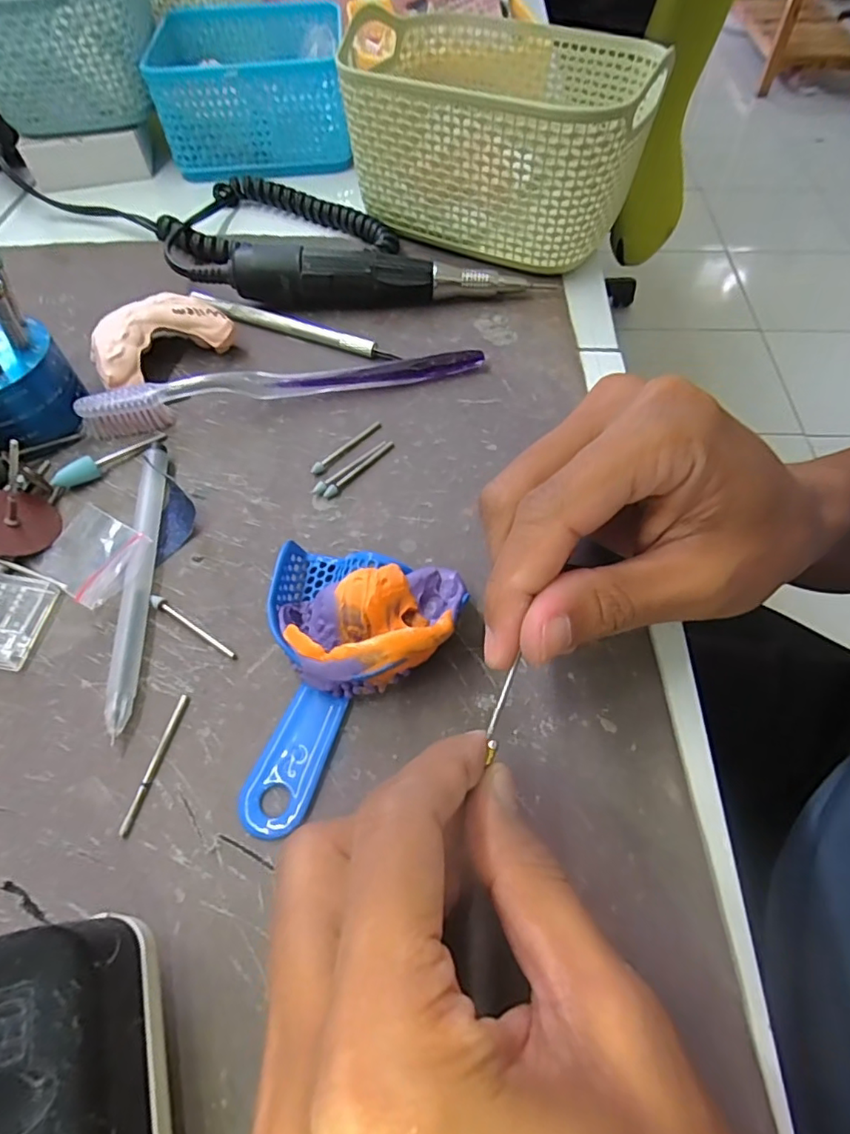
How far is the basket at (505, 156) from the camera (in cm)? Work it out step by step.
Edge pixels: (336, 57), (657, 111)
Real size across the view ~ 19.3 cm
Size in pixels = sqrt((657 - 336)**2 + (111 - 57)**2) = 326 px
Focal length ~ 560 px
Depth = focal length * real size / size in pixels = 560 * 19.3 / 326 = 33.2 cm
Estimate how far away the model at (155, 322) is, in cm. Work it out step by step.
Edge pixels: (94, 367), (229, 319)
Real size across the view ~ 7.0 cm
Size in pixels = sqrt((229 - 94)**2 + (367 - 319)**2) = 143 px
Depth = focal length * real size / size in pixels = 560 * 7.0 / 143 = 27.4 cm
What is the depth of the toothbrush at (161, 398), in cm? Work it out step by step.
Edge pixels: (81, 420), (484, 353)
Real size across the view ~ 19.3 cm
Size in pixels = sqrt((484 - 81)**2 + (420 - 353)**2) = 409 px
Depth = focal length * real size / size in pixels = 560 * 19.3 / 409 = 26.4 cm
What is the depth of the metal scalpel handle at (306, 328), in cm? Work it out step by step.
Edge pixels: (192, 296), (391, 353)
Real size across the view ~ 11.0 cm
Size in pixels = sqrt((391 - 192)**2 + (353 - 296)**2) = 207 px
Depth = focal length * real size / size in pixels = 560 * 11.0 / 207 = 29.8 cm
